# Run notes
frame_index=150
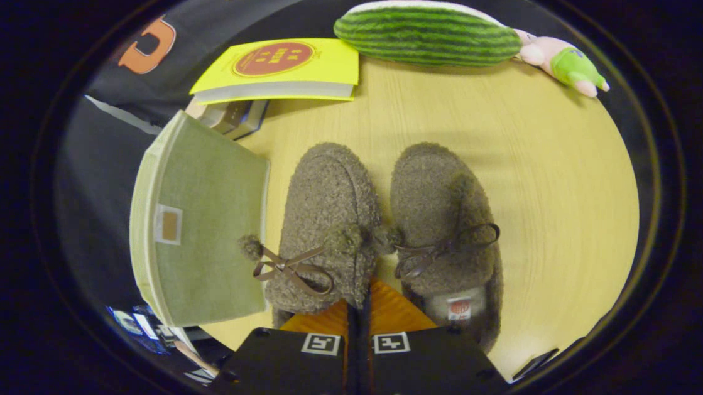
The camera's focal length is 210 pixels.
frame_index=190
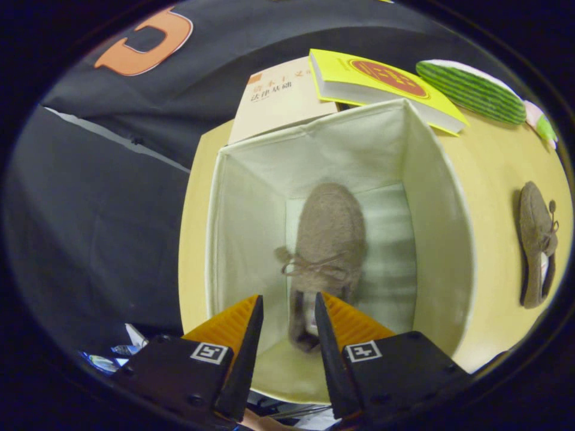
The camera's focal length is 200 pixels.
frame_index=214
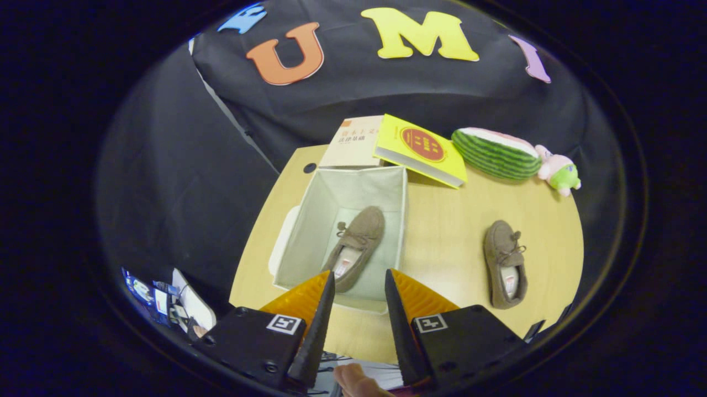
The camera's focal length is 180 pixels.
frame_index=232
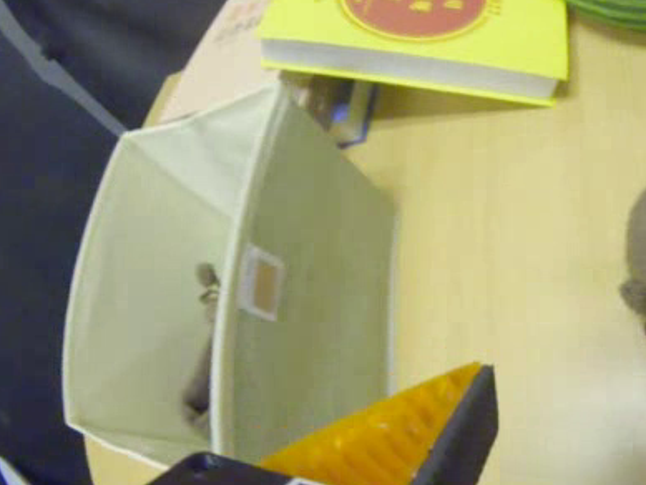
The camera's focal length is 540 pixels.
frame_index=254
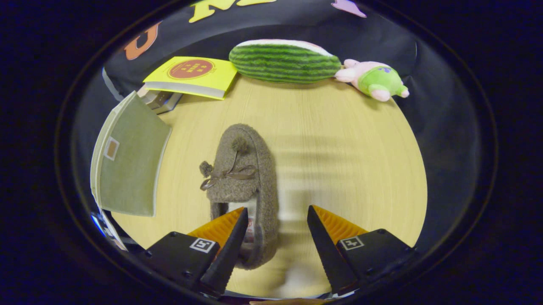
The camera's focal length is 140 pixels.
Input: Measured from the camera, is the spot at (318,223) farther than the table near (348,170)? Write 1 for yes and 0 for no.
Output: 0
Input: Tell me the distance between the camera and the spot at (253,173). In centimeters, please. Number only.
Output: 16.3
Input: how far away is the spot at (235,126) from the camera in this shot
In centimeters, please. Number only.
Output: 20.7
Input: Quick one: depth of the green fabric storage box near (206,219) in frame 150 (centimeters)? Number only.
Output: 19.0
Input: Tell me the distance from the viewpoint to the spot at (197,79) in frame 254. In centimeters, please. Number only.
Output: 26.1
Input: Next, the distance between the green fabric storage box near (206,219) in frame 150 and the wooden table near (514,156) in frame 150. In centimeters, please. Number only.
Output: 36.1
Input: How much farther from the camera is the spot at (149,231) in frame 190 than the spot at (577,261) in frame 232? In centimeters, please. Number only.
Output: 30.2
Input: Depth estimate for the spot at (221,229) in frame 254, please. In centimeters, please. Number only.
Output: 9.7
